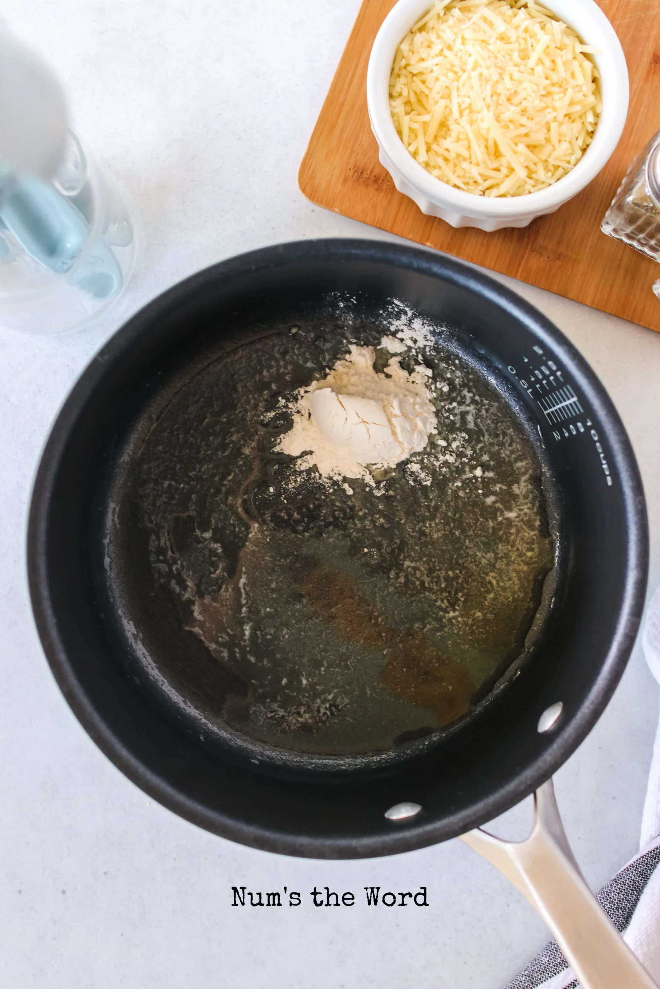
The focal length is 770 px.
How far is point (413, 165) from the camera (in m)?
0.265
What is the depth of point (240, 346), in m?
0.302
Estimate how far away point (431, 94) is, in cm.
26.9
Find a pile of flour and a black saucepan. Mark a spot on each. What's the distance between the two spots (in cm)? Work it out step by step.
Pile of flour: at (361, 414), depth ≈ 28.9 cm
Black saucepan: at (425, 765), depth ≈ 29.3 cm
Difference in the image plane ≈ 13.5 cm
Depth difference = 29.3 - 28.9 = 0.4 cm
Distance = sqrt(difference in the image plane^2 + depth difference^2) = sqrt(13.5^2 + 0.4^2) = 13.5 cm
